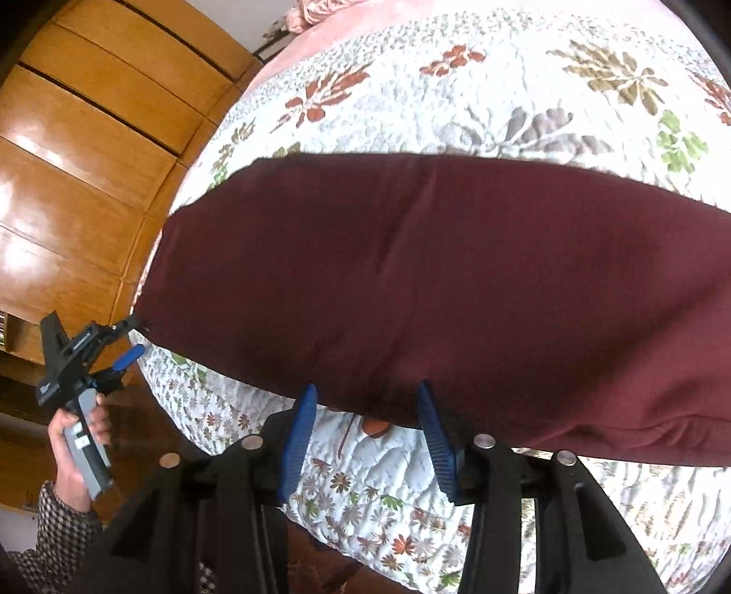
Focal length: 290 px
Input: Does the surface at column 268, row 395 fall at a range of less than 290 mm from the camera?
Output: Yes.
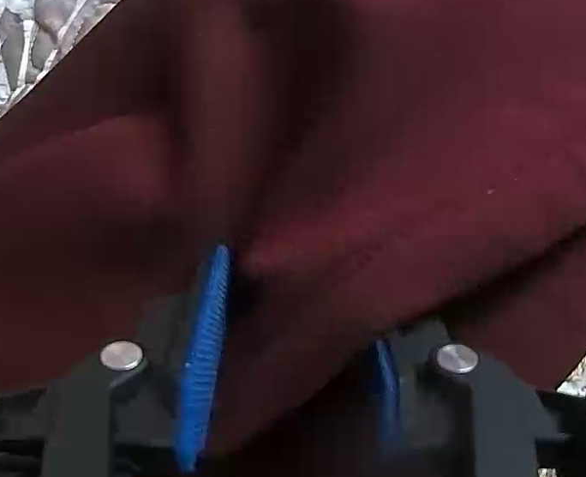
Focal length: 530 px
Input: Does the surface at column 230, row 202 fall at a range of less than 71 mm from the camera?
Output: No.
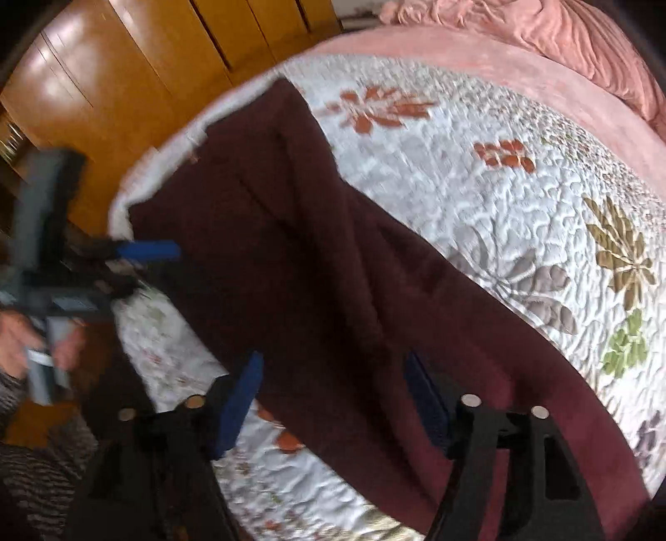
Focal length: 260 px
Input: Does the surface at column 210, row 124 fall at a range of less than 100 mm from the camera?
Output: No.
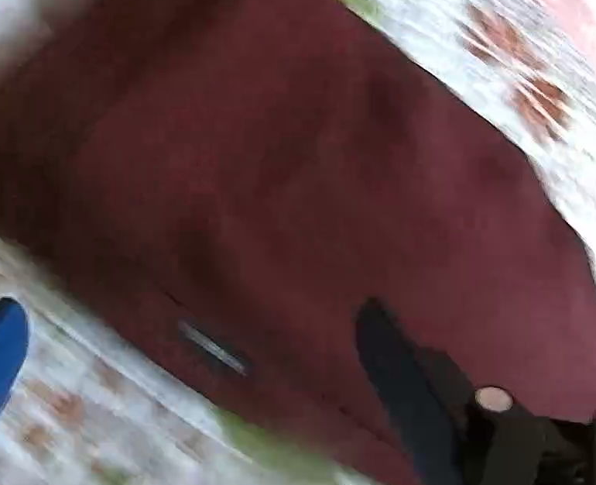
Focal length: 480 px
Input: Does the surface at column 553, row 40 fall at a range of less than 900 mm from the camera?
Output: Yes.
